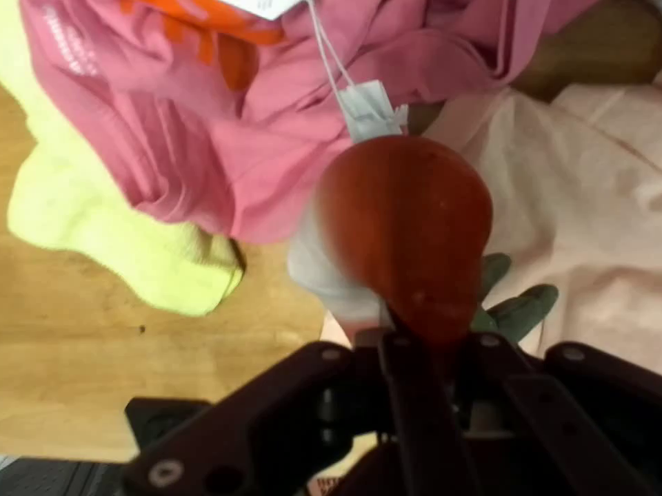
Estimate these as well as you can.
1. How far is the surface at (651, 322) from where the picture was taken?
roughly 0.265 m
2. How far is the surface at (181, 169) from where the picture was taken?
roughly 0.254 m
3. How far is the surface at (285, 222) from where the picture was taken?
roughly 0.300 m
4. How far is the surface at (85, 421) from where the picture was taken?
roughly 0.425 m
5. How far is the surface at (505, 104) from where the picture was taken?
roughly 0.231 m
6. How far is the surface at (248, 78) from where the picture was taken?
roughly 0.230 m
